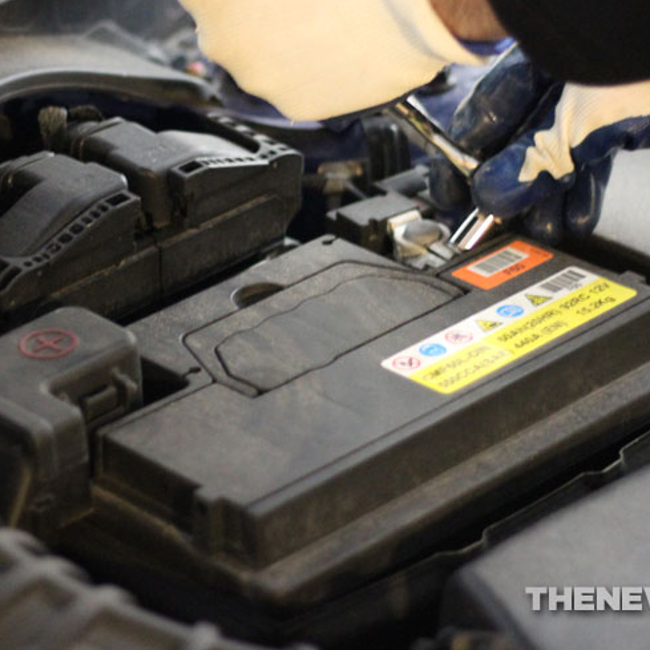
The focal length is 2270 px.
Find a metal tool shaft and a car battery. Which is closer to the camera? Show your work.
Metal tool shaft: pixel (453, 157), depth: about 99.3 cm
Car battery: pixel (364, 423), depth: about 82.6 cm
Comparison: 82.6 < 99.3
Closer: car battery
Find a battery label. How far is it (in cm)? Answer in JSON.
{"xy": [508, 330], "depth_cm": 88.8}
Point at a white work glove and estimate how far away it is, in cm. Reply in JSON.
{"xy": [586, 133], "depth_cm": 97.8}
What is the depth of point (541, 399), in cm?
86.9
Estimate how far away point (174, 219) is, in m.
0.961
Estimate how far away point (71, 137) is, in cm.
99.4
